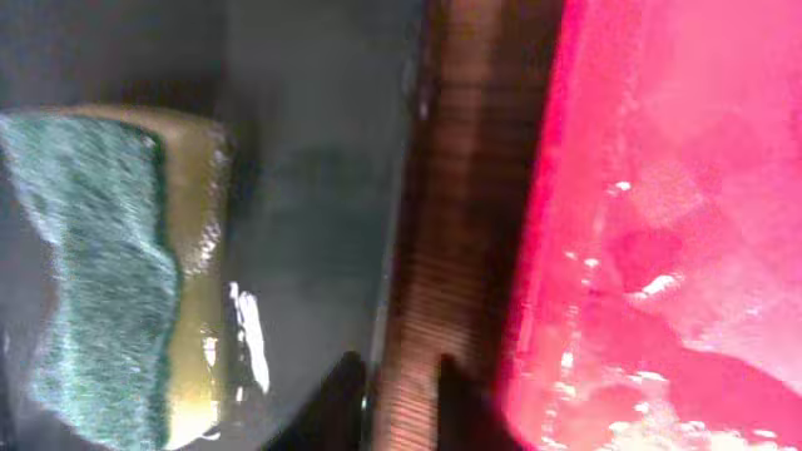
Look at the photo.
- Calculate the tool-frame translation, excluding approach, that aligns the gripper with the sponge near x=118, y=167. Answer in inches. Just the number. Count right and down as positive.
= (-2.8, -1.6)
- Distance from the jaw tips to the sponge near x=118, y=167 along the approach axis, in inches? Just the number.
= 1.1
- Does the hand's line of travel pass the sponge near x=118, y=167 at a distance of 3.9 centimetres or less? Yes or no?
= no
